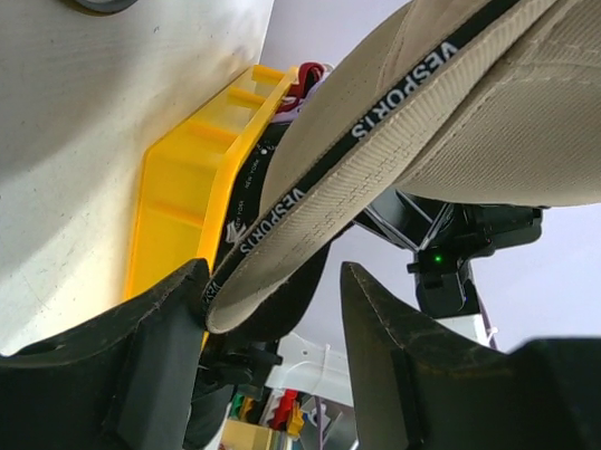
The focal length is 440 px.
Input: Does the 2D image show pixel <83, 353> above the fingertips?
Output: no
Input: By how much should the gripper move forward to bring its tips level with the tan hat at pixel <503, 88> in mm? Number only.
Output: 8
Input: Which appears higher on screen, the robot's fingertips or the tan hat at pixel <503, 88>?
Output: the tan hat at pixel <503, 88>
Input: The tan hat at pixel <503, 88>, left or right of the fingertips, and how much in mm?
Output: 56 right
